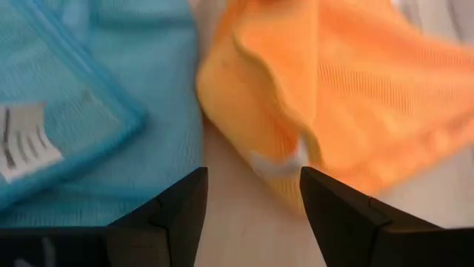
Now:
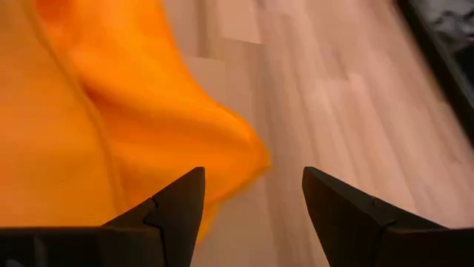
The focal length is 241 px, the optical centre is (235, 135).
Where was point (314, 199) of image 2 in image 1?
on the gripper
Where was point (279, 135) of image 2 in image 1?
out of view
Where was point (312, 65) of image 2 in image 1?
out of view
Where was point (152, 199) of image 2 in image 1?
on the gripper
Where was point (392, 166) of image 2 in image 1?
out of view
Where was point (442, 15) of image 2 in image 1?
out of view
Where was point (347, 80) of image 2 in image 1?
out of view
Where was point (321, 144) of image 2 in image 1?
out of view
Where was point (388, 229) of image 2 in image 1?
on the gripper
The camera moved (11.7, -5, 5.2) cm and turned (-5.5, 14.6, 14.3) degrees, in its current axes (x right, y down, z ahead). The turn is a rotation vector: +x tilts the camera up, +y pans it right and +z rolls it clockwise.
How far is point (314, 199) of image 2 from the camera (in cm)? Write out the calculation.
Same point in image 1: it moves with the camera, so can't triangulate
Estimated depth ≈ 9.5 cm
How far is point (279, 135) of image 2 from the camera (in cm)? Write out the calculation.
Same point in image 1: out of view, so can't triangulate
Estimated depth ≈ 19.4 cm
